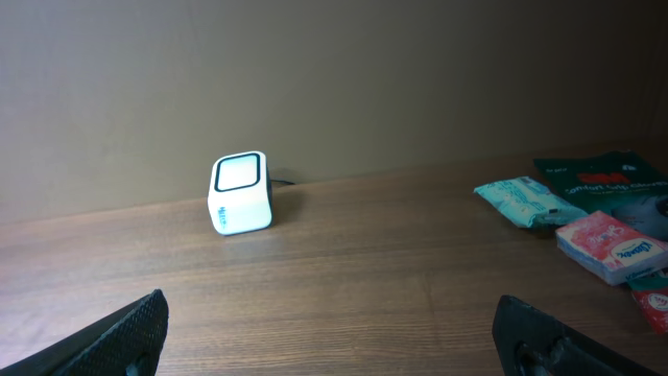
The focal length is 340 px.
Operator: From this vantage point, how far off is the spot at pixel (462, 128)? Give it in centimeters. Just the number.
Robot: 58.6
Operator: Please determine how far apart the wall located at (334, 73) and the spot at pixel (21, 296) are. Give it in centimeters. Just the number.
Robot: 55.4
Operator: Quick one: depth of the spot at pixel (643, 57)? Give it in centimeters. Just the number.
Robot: 52.3
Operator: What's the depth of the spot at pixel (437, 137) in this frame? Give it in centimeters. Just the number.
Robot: 59.4
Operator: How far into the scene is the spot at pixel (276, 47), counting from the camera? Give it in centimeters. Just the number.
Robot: 53.5
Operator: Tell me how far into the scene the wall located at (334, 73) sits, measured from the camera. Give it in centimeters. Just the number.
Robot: 55.0
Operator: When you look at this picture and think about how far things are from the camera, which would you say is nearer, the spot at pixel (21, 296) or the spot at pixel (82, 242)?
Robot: spot at pixel (21, 296)
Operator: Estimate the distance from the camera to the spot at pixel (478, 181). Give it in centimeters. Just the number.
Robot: 53.8
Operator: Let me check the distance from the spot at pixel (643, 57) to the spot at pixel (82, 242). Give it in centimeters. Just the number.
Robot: 96.0
